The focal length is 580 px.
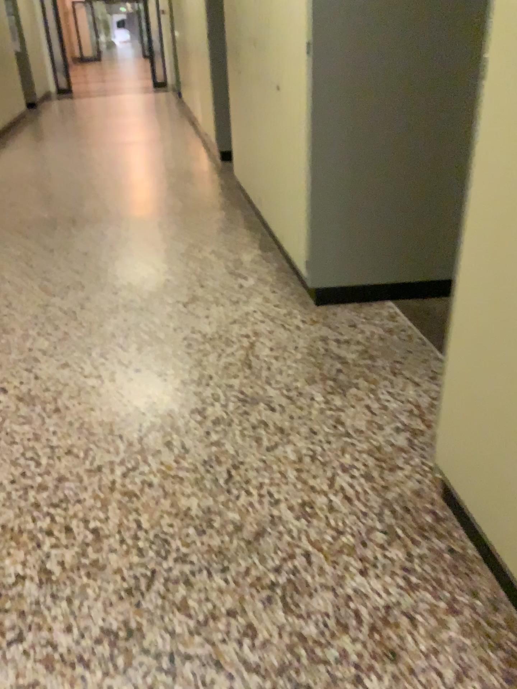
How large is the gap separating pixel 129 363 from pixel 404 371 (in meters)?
1.16

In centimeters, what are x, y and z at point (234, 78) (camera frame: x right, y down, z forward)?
(-17, -189, 421)

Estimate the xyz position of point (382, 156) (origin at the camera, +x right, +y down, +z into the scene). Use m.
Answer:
(0.55, -0.79, 2.54)

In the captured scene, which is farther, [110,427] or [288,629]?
[110,427]

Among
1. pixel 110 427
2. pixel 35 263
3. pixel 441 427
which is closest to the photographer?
pixel 441 427

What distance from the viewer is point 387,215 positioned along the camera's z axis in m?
2.67

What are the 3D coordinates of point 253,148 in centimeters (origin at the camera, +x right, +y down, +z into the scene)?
(-3, -125, 381)

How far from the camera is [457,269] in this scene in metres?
1.36

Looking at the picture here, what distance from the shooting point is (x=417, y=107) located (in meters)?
2.45

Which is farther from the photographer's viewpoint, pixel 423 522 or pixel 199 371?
pixel 199 371

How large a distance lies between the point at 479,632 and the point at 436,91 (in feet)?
6.69

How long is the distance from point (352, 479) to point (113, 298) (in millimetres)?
1812

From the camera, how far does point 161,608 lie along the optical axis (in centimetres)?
144

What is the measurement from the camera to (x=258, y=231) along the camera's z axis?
12.8 feet

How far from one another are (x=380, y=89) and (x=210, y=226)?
192cm

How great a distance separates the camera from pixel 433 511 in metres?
1.67

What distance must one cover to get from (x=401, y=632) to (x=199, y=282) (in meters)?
2.23

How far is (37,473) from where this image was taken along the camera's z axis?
6.27 feet

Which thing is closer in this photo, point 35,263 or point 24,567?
point 24,567

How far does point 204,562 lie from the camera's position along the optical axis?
155cm

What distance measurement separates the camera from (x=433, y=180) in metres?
2.60

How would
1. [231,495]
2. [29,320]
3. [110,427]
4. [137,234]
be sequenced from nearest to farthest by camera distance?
[231,495], [110,427], [29,320], [137,234]

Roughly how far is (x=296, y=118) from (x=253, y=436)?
1.47 m
